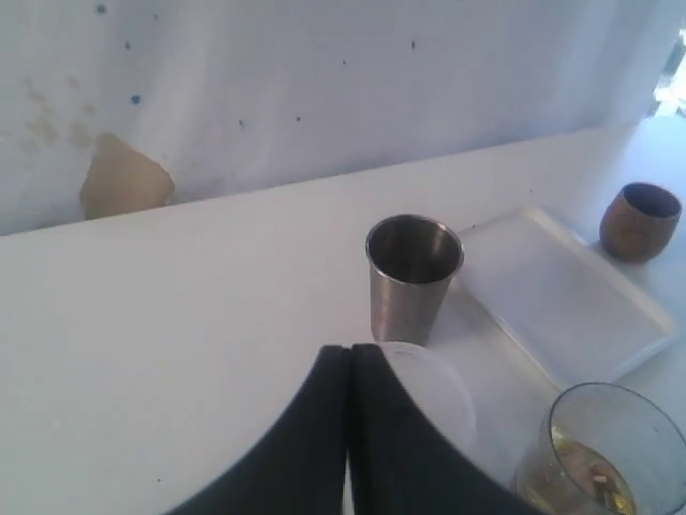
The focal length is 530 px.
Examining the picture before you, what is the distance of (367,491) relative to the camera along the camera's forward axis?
0.254 feet

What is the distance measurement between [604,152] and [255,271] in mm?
573

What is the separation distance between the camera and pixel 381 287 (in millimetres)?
475

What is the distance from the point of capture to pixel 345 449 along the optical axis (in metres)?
0.091

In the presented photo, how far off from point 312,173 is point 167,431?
1.373 feet

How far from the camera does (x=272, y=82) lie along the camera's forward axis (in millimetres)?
655

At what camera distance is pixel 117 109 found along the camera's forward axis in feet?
2.009

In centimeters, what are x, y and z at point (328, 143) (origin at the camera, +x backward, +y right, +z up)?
(-75.0, -1.8, 12.9)

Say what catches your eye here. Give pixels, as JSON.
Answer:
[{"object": "steel tumbler", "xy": [413, 277]}, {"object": "faint translucent cup", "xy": [438, 388]}]

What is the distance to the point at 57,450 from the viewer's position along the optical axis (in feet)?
1.513

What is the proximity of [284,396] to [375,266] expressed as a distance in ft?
0.513

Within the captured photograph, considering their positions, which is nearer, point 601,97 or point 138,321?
point 138,321

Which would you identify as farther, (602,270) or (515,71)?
(515,71)

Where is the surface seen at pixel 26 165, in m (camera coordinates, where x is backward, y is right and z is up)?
(-0.619, -0.366, 0.079)

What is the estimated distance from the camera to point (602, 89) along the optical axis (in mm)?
874

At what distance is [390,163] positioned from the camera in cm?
81.9

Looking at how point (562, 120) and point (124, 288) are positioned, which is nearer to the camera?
point (124, 288)

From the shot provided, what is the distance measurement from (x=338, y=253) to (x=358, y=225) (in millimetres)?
58
